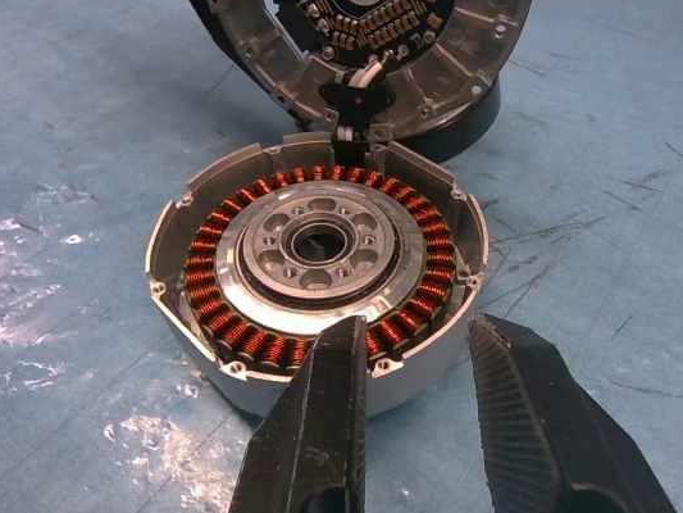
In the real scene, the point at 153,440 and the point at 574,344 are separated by 13.0 cm, point to point.
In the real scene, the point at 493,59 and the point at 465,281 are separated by 6.5 cm, point to point.
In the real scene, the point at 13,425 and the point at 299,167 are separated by 11.9 cm, point to point.
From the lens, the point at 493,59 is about 14.9 cm away.
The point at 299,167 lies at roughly 17.6 cm from the camera.
